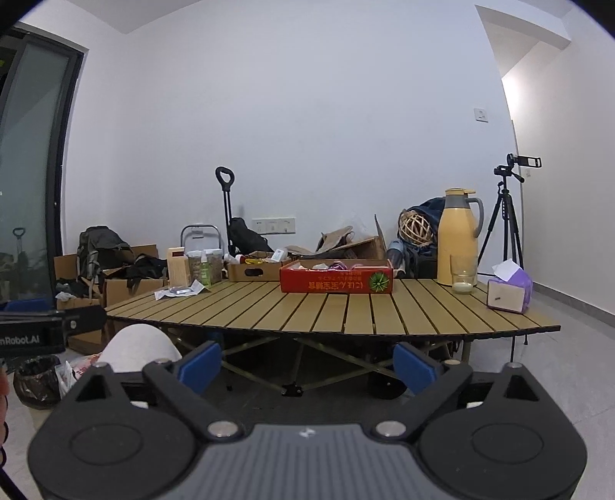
What depth does the camera see the red cardboard box at (336, 280) at? Answer in m.
0.81 m
Estimate how far from the lens the spot at pixel (135, 171) is. Answer in m.
1.72 m
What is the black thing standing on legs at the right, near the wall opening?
A tripod
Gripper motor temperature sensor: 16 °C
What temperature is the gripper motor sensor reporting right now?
The gripper motor temperature sensor reads 16 °C.
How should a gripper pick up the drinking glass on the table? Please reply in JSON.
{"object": "drinking glass", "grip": "gently around the sides", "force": "light", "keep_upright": true, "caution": "it may be fragile and seems to have something in it, so move it slowly"}
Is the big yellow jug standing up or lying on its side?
Standing upright
